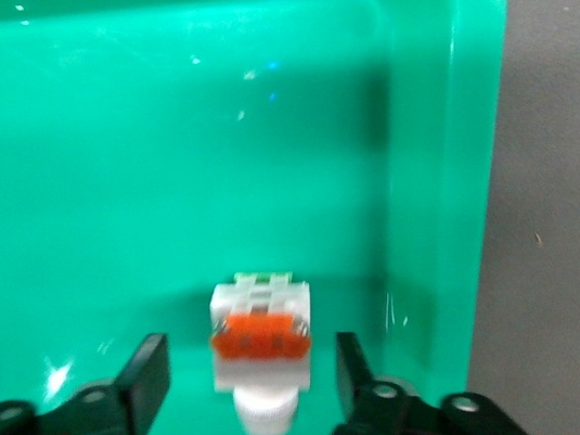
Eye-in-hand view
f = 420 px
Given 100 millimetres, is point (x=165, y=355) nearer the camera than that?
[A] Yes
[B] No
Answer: B
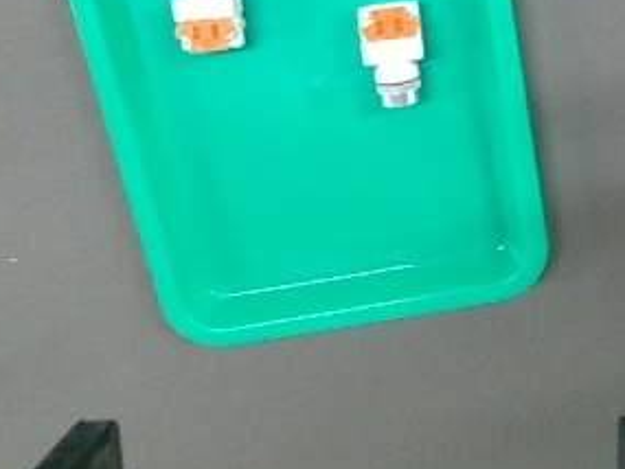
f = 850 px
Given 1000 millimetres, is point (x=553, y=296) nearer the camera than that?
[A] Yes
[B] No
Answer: A
